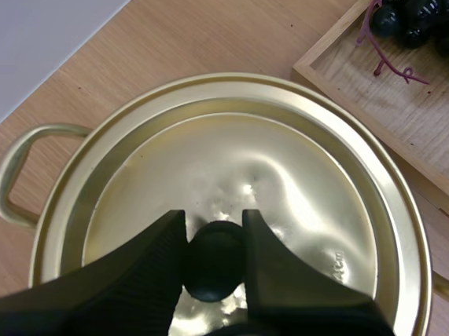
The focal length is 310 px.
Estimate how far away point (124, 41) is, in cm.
24.5
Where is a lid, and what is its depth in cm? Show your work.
Location: (212, 147)
Endpoints: (65, 168), (419, 217)
Span in the image = √((419 - 65)² + (217 - 168)²) = 357 px
Real span ≈ 16.5 cm
Distance = focal length × real span / span in the image = 310 × 16.5 / 357 = 14.3 cm
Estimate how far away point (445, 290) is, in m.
0.186
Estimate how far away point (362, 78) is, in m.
0.210
